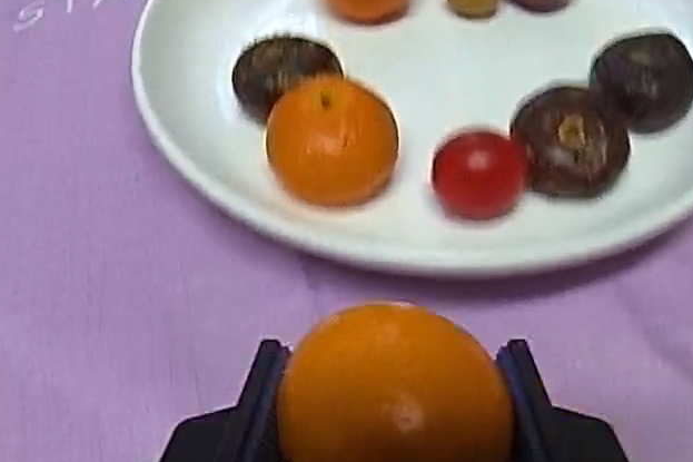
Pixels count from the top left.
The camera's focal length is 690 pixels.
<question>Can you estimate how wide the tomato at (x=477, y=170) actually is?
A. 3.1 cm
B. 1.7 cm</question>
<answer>A</answer>
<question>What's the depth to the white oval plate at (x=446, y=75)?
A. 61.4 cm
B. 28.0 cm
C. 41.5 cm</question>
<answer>B</answer>
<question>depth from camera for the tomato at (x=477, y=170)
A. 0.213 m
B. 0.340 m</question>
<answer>A</answer>
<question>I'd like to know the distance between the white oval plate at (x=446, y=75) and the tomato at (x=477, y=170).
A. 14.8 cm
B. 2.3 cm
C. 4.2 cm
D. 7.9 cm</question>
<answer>D</answer>
